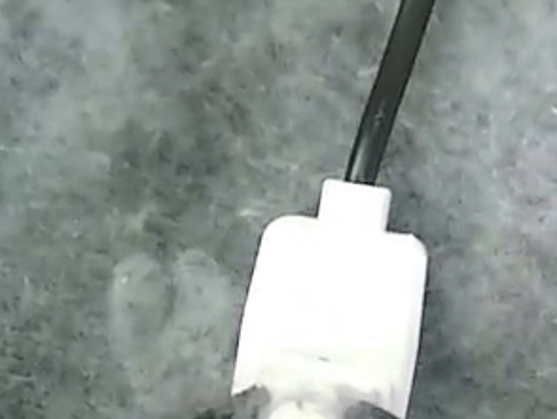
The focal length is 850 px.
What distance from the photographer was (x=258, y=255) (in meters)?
0.145

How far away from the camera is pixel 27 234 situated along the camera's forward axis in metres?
0.164

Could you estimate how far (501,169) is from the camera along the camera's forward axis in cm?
14.7

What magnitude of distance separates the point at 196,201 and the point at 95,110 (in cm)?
2.4

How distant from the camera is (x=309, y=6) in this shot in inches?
5.94

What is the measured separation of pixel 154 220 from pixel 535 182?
0.225ft

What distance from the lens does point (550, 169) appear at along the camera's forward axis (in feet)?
0.478

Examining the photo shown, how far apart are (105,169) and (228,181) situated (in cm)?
2.2

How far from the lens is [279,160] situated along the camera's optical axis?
154 mm

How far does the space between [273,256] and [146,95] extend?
0.039 metres

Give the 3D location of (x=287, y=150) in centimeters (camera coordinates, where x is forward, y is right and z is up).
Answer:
(15.4, 0.2, 1.0)

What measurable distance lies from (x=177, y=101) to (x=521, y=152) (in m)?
0.061

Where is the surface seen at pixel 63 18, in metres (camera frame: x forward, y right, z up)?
(0.159, -0.037, 0.033)

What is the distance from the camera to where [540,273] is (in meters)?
0.147

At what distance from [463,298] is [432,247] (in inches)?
0.42

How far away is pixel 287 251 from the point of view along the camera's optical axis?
0.141 metres

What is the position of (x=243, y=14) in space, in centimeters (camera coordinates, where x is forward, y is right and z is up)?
(15.3, -0.6, 3.3)

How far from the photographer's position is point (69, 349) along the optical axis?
16.4cm
